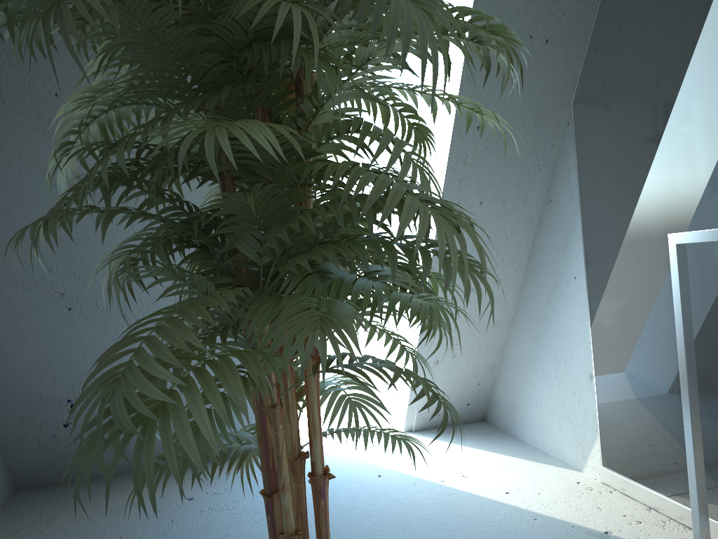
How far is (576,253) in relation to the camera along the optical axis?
2280 mm

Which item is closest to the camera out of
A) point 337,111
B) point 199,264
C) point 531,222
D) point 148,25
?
point 148,25

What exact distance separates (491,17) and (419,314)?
24.4 inches

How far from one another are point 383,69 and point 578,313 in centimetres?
156

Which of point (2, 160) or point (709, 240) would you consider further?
point (2, 160)

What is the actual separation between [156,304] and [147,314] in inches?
2.2

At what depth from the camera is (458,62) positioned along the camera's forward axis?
2083 mm

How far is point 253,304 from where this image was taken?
991mm

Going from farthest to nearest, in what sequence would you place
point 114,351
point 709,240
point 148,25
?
point 709,240 → point 148,25 → point 114,351

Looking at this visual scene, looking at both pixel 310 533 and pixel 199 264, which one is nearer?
pixel 199 264

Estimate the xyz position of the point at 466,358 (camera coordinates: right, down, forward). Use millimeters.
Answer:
(503, 415, 2908)

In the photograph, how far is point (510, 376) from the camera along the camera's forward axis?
288 centimetres

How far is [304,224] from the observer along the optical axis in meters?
0.95

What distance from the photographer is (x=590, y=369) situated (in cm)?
225

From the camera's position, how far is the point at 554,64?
6.98 ft

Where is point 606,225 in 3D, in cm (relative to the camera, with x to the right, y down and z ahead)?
(83, -15, 209)

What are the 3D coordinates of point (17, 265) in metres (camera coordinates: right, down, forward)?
(-1.15, -0.01, 2.10)

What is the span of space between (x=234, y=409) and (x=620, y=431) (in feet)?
5.23

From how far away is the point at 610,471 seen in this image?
2176 mm

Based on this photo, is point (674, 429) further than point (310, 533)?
No

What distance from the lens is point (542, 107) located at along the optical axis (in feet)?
7.27

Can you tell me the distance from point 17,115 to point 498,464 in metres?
2.11

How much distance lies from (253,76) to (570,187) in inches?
61.0
